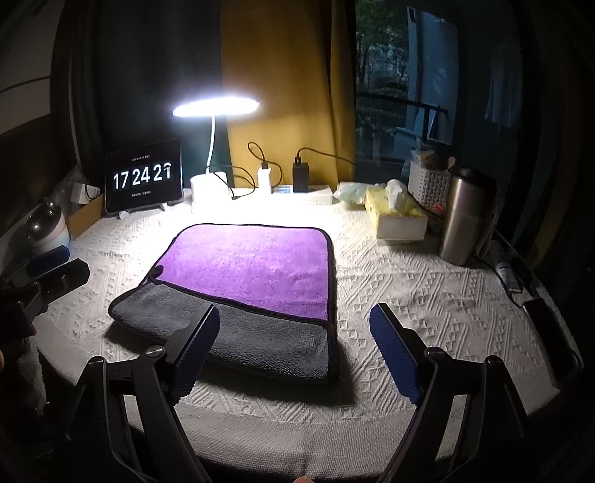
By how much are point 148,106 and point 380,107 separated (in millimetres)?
2480

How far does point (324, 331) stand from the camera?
24.2cm

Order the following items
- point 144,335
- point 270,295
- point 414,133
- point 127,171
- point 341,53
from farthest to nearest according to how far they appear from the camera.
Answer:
point 414,133, point 127,171, point 341,53, point 270,295, point 144,335

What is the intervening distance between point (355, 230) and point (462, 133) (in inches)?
81.40

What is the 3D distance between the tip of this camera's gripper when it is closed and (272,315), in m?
0.150

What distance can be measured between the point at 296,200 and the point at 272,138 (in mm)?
168

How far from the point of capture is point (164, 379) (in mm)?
59

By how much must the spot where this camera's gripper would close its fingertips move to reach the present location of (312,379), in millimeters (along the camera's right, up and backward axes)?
(16, -93, -59)

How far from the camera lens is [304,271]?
0.339 metres

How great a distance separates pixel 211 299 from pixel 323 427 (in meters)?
0.209

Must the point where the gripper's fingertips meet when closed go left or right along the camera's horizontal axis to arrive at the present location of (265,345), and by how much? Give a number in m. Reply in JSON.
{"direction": "left", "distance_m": 0.032}

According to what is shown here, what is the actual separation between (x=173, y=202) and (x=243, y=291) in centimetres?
39.2

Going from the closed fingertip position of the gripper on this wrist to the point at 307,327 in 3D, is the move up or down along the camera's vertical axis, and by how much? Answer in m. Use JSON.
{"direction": "down", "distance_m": 0.060}

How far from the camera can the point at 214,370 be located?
0.688 feet

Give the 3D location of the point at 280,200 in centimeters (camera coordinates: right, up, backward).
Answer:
(-3.4, 10.0, -54.4)

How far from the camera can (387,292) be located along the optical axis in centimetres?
30.4

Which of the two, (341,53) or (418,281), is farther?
(341,53)

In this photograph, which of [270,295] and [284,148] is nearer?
[270,295]

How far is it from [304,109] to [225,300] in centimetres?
43.5

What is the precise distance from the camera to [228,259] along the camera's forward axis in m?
0.368

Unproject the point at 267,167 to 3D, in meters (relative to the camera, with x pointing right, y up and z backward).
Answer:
(-0.066, 0.181, -0.529)

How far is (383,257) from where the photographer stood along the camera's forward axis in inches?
14.60

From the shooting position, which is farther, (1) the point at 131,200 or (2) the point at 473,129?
(2) the point at 473,129

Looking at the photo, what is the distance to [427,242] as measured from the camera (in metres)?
0.404

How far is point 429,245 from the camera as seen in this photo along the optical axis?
394 mm

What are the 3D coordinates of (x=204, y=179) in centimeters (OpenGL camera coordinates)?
(-22.3, 15.6, -52.2)

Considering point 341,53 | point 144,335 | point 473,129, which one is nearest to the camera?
point 144,335
